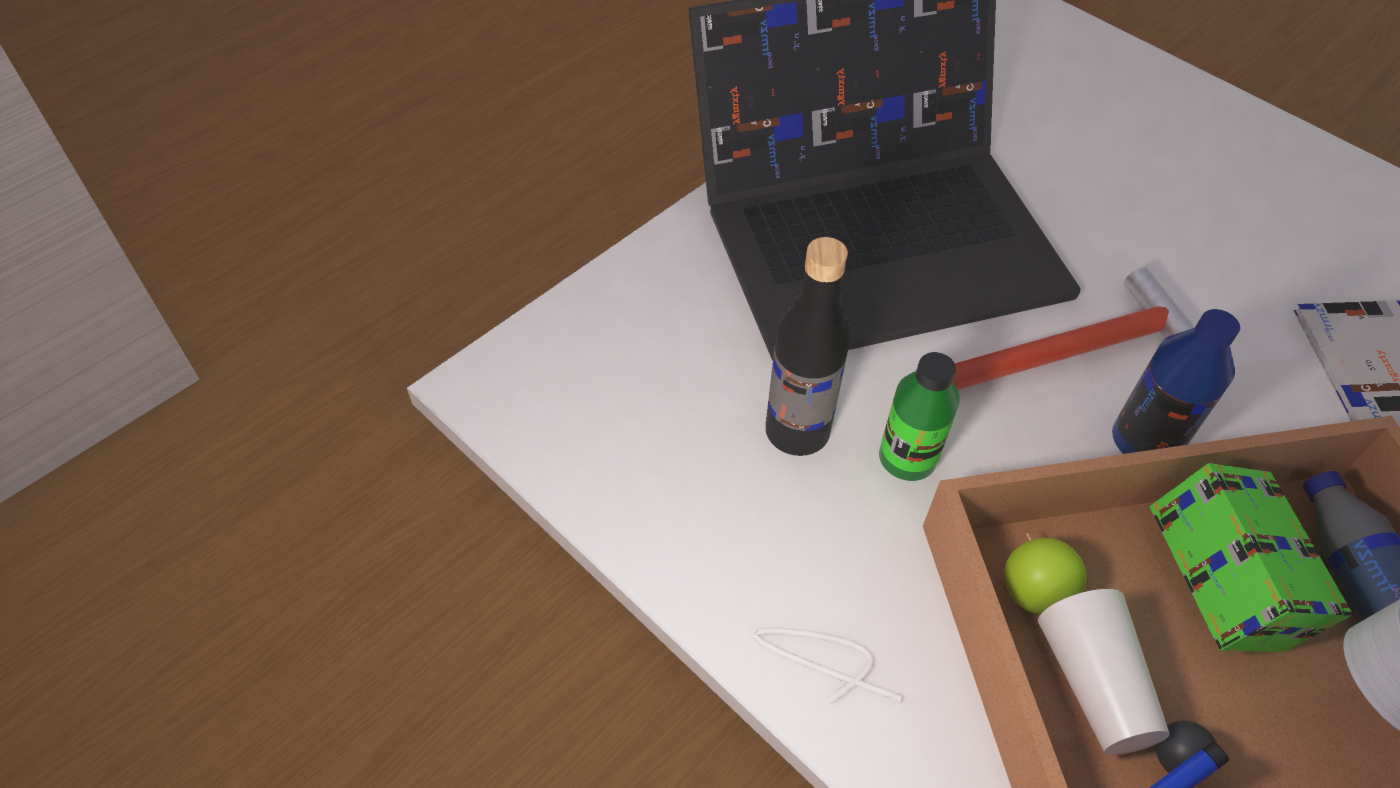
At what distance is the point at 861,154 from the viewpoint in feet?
3.76

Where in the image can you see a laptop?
(866, 162)

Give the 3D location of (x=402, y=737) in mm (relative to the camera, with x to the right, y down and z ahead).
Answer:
(-426, 491, 1521)

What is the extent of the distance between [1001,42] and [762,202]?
0.43 meters

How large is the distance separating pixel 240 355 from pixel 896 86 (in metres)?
1.34

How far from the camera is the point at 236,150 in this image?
7.376 ft

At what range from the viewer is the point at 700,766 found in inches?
59.26

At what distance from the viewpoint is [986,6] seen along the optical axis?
1.11 metres

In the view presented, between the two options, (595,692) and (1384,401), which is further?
(595,692)

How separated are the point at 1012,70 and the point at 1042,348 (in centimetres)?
45.9

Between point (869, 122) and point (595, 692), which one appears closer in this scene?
point (869, 122)

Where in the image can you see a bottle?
(810, 355)

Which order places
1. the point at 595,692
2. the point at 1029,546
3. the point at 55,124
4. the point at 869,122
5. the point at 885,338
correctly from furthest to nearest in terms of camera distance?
the point at 55,124
the point at 595,692
the point at 869,122
the point at 885,338
the point at 1029,546

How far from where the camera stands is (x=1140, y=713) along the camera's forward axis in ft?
2.48

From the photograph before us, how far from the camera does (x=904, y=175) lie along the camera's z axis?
1.16m

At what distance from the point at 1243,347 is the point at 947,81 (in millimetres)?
404

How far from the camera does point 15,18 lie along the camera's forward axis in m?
2.50

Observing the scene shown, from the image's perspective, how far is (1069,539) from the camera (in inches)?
35.71

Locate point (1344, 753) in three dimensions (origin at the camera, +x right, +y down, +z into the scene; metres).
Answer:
(0.487, 0.271, 0.803)
